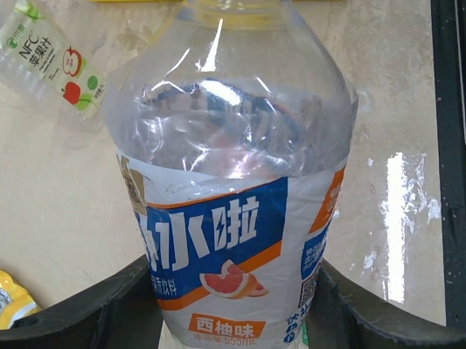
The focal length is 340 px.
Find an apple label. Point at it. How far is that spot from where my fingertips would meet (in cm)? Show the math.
Where the fingertips would meet: at (234, 256), depth ≈ 14.8 cm
Apple label: at (30, 35), depth ≈ 31.8 cm
Forward = object depth - fingertip depth = 31.8 - 14.8 = 17.0 cm
Right of the fingertips ≈ -20.3 cm
Down from the fingertips ≈ -17.9 cm
Total distance = sqrt(forward^2 + right^2 + down^2) = sqrt(17.0^2 + (-20.3)^2 + (-17.9)^2) = 32.0 cm
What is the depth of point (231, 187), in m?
0.076
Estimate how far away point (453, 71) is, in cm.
38.6
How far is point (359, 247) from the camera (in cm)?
35.9
